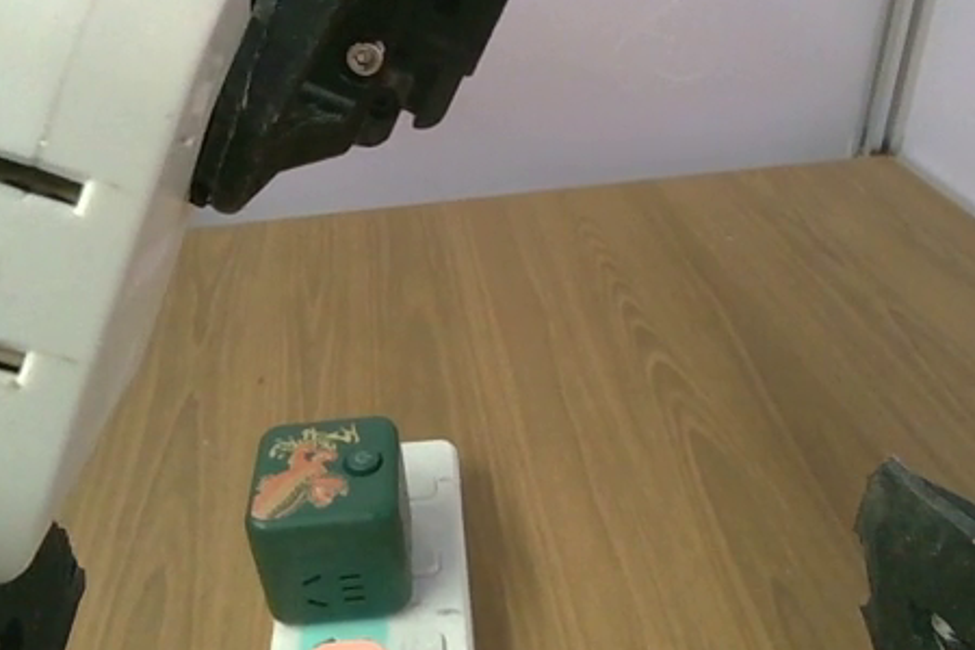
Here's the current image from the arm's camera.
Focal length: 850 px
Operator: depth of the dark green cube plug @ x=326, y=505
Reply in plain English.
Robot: The estimated depth of the dark green cube plug @ x=326, y=505 from the camera is 30.7 centimetres.
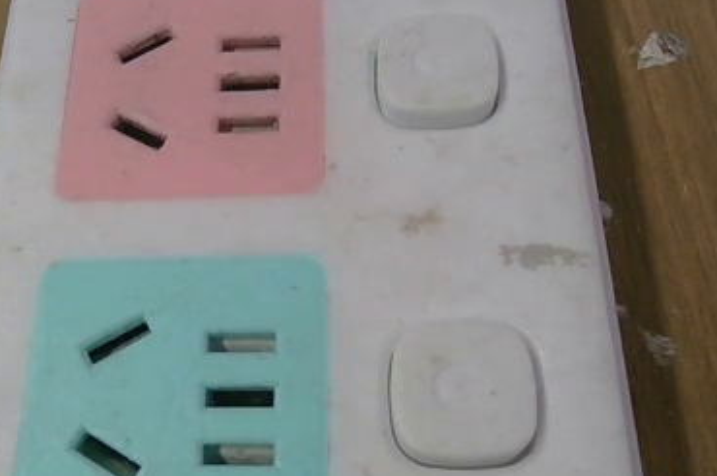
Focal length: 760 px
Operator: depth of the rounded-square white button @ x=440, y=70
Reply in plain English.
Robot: The estimated depth of the rounded-square white button @ x=440, y=70 from the camera is 9.4 centimetres.
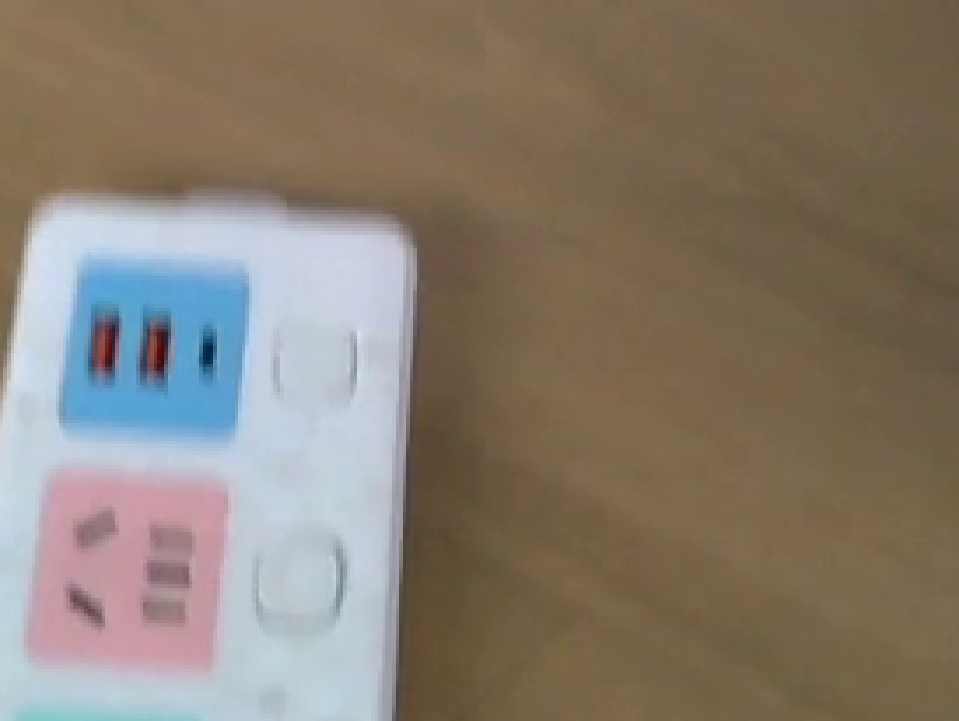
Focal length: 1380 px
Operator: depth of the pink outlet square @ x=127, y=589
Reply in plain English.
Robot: The estimated depth of the pink outlet square @ x=127, y=589 from the camera is 24.7 centimetres.
